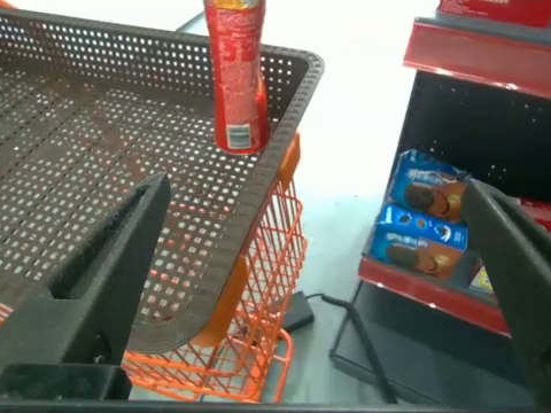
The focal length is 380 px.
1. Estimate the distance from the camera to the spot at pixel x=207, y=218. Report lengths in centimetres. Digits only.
39.1
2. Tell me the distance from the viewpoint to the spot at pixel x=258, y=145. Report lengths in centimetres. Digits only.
41.4
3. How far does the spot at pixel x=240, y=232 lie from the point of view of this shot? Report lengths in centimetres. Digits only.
27.0
